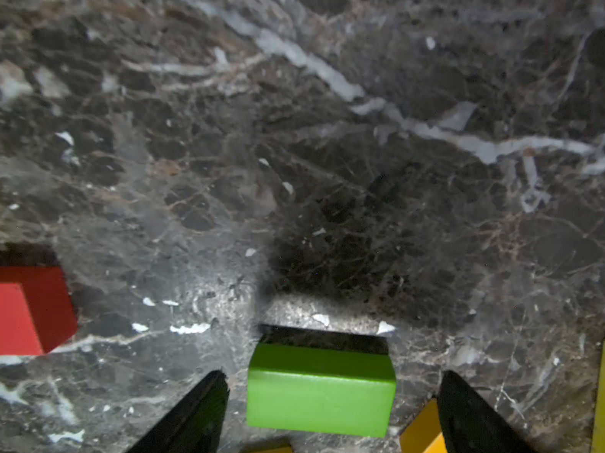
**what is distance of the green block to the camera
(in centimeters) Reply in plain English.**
Maybe 10.5 cm.

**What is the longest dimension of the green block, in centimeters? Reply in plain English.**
6.1 cm end to end.

